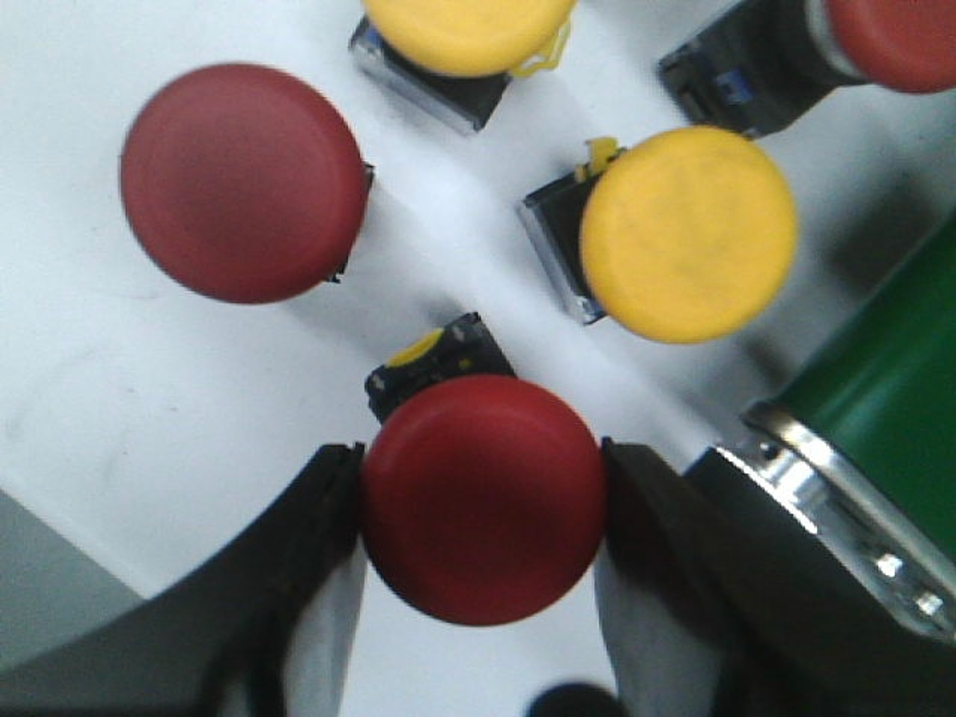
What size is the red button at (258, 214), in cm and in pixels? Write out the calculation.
Actual size ≈ 3.8 cm
Opposite edges: (188, 74), (298, 293)
Apparent size = sqrt((298 - 188)^2 + (293 - 74)^2) = 245 px
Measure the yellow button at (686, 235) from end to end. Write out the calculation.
Actual size ≈ 3.8 cm
Opposite edges: (581, 235), (796, 235)
Apparent size = 796 - 581 = 215 px
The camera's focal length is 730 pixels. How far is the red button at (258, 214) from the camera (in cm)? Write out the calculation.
Depth = focal length * actual size / apparent size = 730 * 3.8 / 245 = 11.3 cm
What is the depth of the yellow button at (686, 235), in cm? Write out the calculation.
Depth = focal length * actual size / apparent size = 730 * 3.8 / 215 = 12.9 cm
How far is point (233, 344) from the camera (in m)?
0.196
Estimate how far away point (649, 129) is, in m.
0.202
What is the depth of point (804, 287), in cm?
21.1
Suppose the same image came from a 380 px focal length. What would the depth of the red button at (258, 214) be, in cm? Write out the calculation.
Depth = focal length * actual size / apparent size = 380 * 3.8 / 245 = 5.9 cm
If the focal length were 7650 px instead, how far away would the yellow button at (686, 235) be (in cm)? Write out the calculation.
Depth = focal length * actual size / apparent size = 7650 * 3.8 / 215 = 135.2 cm
